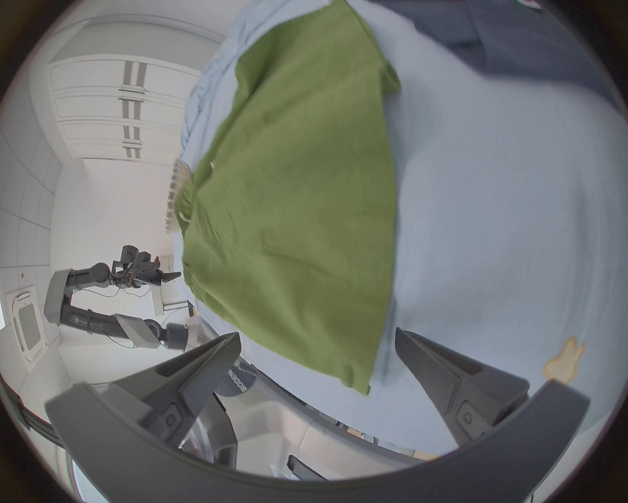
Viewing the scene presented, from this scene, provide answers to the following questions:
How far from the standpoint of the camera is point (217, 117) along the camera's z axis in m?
0.347

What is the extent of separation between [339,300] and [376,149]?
3.97 inches

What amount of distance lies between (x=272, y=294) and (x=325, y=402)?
4.82 inches

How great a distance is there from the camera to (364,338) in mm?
100

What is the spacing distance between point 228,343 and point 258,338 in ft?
0.331

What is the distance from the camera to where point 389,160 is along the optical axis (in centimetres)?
8.8

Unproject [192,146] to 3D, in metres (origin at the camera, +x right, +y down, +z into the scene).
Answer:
(-0.549, -0.480, 0.596)

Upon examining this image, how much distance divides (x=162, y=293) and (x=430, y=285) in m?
3.755

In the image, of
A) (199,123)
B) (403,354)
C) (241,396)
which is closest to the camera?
(403,354)

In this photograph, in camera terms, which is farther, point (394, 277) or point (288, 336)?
point (288, 336)

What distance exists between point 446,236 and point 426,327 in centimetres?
5.1

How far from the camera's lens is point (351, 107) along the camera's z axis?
0.284 ft

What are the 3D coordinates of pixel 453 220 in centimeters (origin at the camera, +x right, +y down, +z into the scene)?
(7.3, -1.6, 7.1)

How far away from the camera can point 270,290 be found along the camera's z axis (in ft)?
0.506

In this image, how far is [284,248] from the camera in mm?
146

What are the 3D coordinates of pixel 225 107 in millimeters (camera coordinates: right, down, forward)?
(-212, -350, 305)

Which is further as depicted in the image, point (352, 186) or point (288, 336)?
point (288, 336)

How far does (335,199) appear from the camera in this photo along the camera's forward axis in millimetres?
111

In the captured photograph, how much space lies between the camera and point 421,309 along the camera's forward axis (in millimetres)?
83

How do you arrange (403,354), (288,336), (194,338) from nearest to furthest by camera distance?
(403,354), (288,336), (194,338)

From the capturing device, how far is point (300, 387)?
0.512 feet

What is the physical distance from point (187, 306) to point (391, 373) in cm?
381.4

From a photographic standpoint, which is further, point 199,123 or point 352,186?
point 199,123
